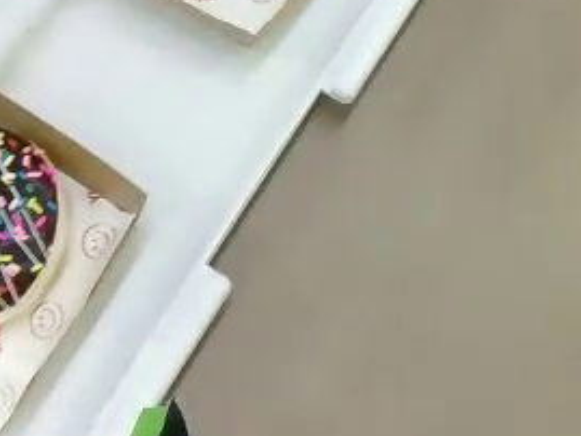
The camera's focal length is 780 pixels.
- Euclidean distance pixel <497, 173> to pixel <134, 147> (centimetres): 17.8
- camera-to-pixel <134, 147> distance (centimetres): 37.3
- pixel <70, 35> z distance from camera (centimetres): 38.8
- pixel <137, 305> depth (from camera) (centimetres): 35.3
